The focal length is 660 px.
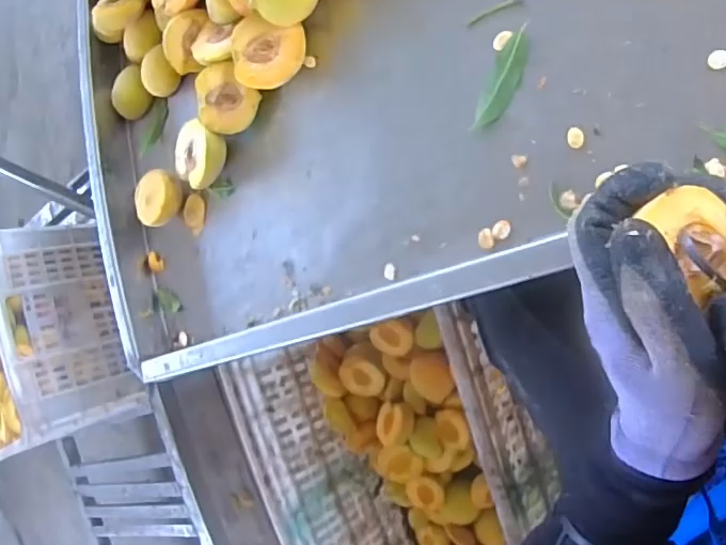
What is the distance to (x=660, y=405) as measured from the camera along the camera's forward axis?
253mm

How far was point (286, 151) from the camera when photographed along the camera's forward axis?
58.2cm

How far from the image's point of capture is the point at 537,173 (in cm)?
44.9

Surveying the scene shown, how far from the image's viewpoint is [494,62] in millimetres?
459

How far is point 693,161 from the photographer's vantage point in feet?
1.272

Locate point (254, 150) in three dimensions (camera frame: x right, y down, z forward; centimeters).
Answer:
(-10.5, -11.1, 60.7)

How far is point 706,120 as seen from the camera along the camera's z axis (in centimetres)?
37.8

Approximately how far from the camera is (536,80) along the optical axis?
17.48 inches

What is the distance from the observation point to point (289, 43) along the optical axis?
54.3cm

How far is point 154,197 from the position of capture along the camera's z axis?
0.647 metres

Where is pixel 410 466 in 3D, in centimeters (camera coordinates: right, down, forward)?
(6.1, 27.8, 91.9)
